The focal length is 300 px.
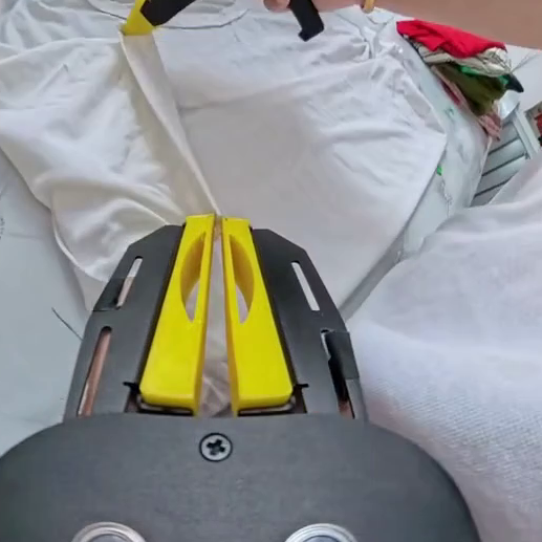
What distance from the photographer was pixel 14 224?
14.9cm

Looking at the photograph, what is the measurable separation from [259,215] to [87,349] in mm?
199

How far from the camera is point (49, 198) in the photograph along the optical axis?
16.0 centimetres

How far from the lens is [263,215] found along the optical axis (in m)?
0.251

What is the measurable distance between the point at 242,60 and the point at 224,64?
28 millimetres

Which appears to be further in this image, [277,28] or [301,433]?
[277,28]

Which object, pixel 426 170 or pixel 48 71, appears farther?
pixel 426 170

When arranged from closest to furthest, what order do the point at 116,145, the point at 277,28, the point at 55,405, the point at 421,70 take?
the point at 55,405, the point at 116,145, the point at 277,28, the point at 421,70

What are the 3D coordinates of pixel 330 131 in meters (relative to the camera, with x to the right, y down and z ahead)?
(0.075, -0.160, 0.320)

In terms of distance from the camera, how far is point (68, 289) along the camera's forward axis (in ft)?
0.538

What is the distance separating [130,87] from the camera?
0.652 feet

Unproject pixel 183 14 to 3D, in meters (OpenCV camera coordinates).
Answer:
(-0.094, -0.302, 0.252)

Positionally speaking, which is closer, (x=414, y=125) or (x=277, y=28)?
(x=277, y=28)

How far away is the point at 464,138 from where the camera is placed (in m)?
0.605

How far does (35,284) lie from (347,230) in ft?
0.909

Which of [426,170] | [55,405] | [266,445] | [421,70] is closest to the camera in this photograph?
[266,445]

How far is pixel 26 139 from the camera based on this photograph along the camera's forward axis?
0.146 m

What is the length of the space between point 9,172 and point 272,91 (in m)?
0.271

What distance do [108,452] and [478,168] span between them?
2.700 feet

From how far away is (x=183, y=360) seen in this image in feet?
0.232

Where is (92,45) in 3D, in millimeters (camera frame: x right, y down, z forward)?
(-158, -202, 182)

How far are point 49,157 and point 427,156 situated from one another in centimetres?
49.8

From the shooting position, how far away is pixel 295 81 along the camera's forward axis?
309mm
